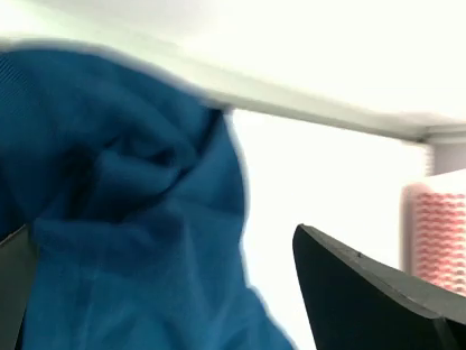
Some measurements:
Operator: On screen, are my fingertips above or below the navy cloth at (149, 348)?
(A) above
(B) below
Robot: (A)
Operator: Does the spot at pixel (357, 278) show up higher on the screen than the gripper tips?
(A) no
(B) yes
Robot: (A)
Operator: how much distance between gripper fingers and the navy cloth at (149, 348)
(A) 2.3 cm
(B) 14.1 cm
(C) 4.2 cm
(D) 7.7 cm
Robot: (D)
